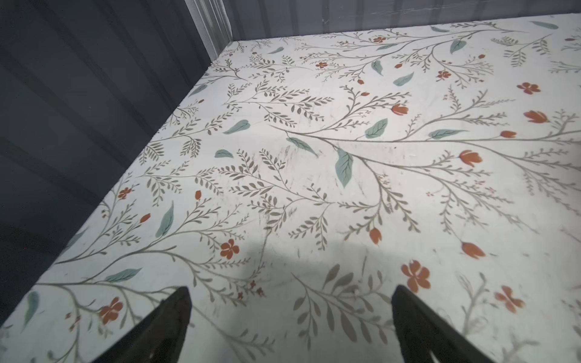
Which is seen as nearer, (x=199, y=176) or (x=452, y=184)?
(x=452, y=184)

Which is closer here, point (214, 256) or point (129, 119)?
point (214, 256)

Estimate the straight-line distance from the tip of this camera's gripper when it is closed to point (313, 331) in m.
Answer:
0.042

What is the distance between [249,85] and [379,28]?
249 millimetres

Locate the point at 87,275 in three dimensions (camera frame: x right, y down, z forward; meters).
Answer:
(-0.164, 0.071, 0.164)

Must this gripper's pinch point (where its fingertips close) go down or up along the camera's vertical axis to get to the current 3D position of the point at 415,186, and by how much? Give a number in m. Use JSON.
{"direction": "up", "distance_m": 0.047}

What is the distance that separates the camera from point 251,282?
0.140 meters

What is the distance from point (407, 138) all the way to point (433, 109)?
0.157 feet

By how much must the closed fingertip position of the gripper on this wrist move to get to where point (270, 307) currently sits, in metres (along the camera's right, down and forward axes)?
(-0.012, 0.024, 0.035)

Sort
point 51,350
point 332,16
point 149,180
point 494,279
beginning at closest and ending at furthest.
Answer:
point 494,279
point 51,350
point 149,180
point 332,16

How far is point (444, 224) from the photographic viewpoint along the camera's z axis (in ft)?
0.455

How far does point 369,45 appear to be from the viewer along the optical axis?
0.936 ft

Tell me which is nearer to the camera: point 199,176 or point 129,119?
point 199,176

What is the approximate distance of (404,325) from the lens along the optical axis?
0.277ft

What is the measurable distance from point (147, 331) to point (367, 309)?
110 millimetres

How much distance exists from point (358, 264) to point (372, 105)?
0.512 ft

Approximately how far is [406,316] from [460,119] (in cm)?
18.3

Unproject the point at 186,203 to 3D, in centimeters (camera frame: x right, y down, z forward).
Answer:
(-9.6, 1.9, 18.7)

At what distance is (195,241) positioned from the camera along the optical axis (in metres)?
0.164

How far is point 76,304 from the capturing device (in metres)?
0.152

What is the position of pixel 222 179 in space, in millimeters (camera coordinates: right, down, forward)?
(-65, -2, 195)

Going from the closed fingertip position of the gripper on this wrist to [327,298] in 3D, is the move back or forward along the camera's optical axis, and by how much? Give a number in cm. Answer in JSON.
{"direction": "forward", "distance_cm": 3.3}

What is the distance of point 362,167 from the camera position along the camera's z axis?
6.91 inches

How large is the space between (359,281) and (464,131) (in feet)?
0.507

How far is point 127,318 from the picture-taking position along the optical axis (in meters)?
0.140

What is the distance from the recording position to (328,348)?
0.114 metres

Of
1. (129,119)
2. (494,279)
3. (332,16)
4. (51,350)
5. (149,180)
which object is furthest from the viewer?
(332,16)
